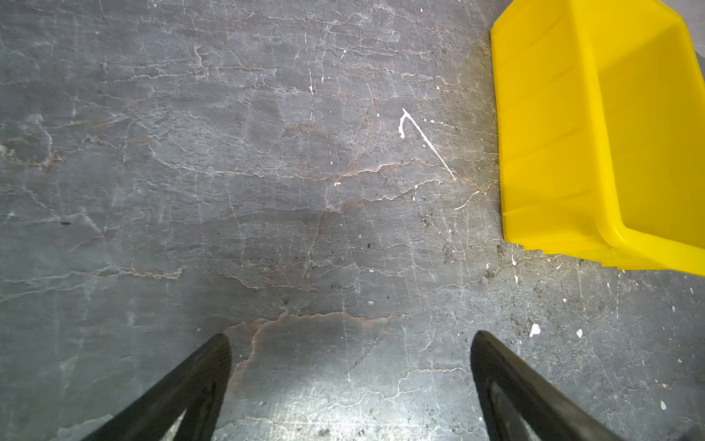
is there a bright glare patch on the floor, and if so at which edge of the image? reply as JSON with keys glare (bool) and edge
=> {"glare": true, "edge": "bottom"}
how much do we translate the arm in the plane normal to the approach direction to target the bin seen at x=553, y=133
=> 14.8 centimeters right, then 5.6 centimeters up
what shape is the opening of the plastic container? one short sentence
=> It looks roughly rectangular with rounded corners.
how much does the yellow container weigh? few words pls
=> Can't tell from the photo.
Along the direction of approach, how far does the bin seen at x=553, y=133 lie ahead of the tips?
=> 12.0 centimeters
